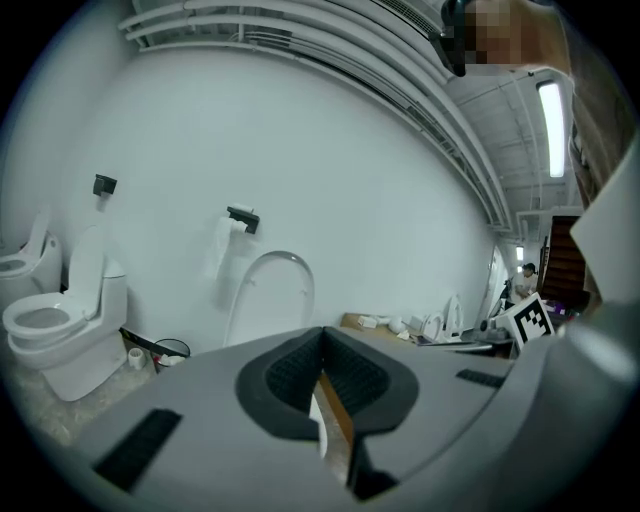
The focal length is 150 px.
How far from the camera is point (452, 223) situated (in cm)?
147.9

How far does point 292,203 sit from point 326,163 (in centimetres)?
37.1

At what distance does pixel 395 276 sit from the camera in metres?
1.18

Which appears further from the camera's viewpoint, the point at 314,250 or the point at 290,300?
the point at 314,250

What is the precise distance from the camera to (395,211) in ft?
3.73

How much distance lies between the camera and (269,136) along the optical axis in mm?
779

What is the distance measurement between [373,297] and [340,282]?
331 millimetres

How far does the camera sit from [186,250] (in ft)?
2.27

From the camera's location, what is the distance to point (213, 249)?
2.140ft

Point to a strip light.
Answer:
(553, 120)

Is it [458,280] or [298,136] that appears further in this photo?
[458,280]

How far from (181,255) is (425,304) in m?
2.11

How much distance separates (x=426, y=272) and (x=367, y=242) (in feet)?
2.69

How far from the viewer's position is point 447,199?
55.87 inches

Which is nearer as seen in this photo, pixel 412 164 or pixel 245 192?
pixel 245 192

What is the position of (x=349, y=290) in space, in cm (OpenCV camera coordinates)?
(20.5, 24.8, 104.6)

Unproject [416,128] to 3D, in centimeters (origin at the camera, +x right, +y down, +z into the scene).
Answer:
(95.8, -127.6, 108.4)

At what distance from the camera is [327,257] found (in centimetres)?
97.2
